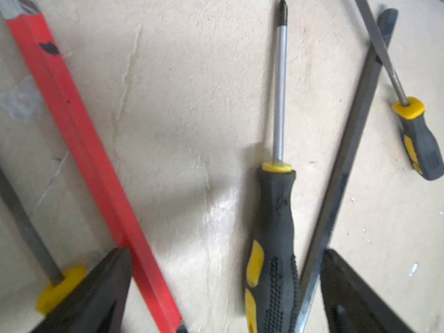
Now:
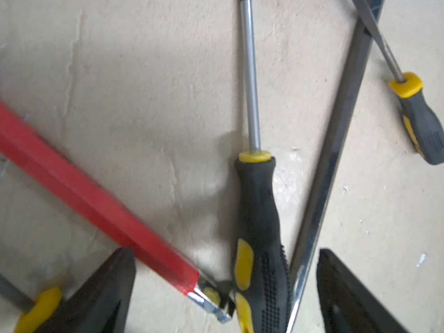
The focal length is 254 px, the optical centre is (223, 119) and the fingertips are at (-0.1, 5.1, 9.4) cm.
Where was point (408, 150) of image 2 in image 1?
[406, 167]
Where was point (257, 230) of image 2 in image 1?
[271, 235]
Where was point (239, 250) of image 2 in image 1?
[253, 250]
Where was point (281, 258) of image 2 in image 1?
[290, 264]
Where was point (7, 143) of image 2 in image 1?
[77, 138]
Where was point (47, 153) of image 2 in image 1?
[100, 154]
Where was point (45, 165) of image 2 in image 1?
[96, 166]
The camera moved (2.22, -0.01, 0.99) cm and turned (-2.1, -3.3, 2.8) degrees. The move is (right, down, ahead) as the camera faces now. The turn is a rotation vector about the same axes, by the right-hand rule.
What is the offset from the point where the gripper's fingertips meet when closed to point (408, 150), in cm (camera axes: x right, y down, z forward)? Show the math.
Match in image 1: (406, 167)
Lens distortion: small
Corrected for the turn = (406, 167) rotated by (2.1, 3.3, -2.8) degrees = (430, 150)
Shift in x = 430 - 408 = 22 px
Pixels from centre = 430 - 223 = 207 px
Depth = (focal length × move right - pixels from centre × move ahead) / shift = (254 × 2.22 - 207 × 0.99) / 22 = (563.88 - 204.93) / 22 = 358.95 / 22 = 16.3 cm
Right of the camera = (x - centre x) × depth / focal length = (408 - 223) × 16.3 / 254 = 11.9 cm
Down from the camera = (y - centre y) × depth / focal length = (150 - 119) × 16.3 / 254 = 2.0 cm
From the fingertips = (right, down, depth) - fingertips = (11.9, 2.0, 16.3) - (-0.1, 5.1, 9.4) = (12.0, -3.1, 6.9) cm
Would the fingertips close on that exact spot? no
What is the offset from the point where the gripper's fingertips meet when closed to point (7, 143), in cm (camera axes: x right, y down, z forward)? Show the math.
Match in image 1: (77, 138)
Lens distortion: small
Corrected for the turn = (77, 138) rotated by (2.1, 3.3, -2.8) degrees = (97, 135)
Shift in x = 97 - 7 = 90 px
Pixels from centre = 97 - 223 = -126 px
Depth = (focal length × move right - pixels from centre × move ahead) / shift = (254 × 2.22 - (-126) × 0.99) / 90 = (563.88 - (-124.74)) / 90 = 688.62 / 90 = 7.7 cm
Right of the camera = (x - centre x) × depth / focal length = (7 - 223) × 7.7 / 254 = -6.5 cm
Down from the camera = (y - centre y) × depth / focal length = (143 - 119) × 7.7 / 254 = 0.7 cm
From the fingertips = (right, down, depth) - fingertips = (-6.5, 0.7, 7.7) - (-0.1, 5.1, 9.4) = (-6.4, -4.4, -1.7) cm
Would the fingertips close on that exact spot? no
